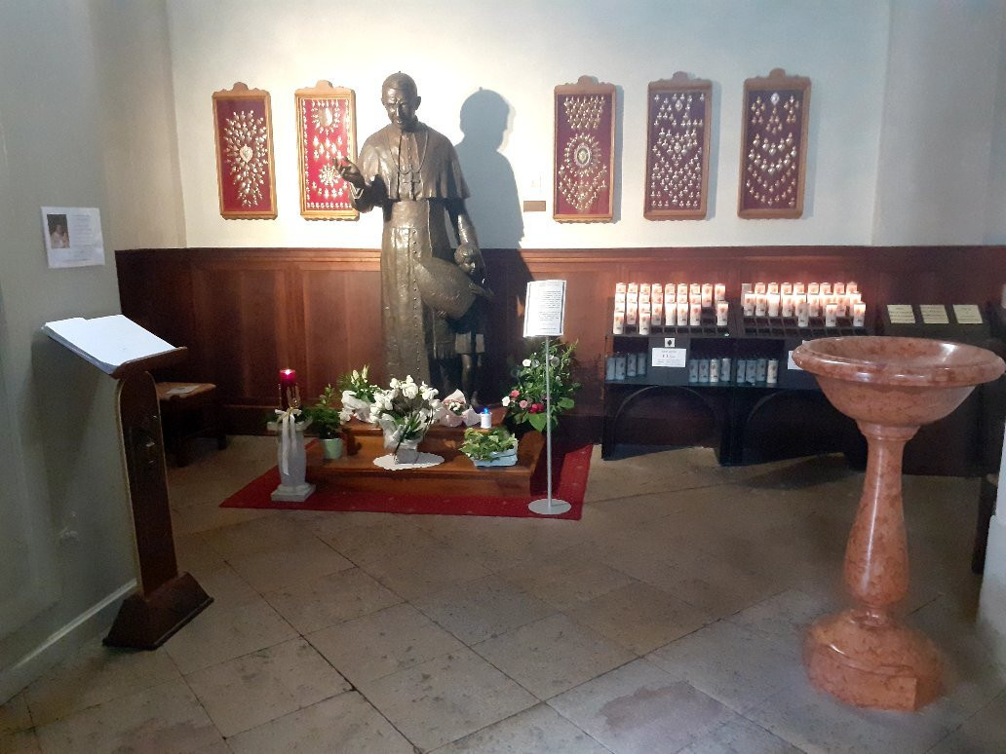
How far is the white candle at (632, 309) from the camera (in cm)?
500.8
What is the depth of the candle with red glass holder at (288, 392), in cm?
457.0
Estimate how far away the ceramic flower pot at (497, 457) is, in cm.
447.7
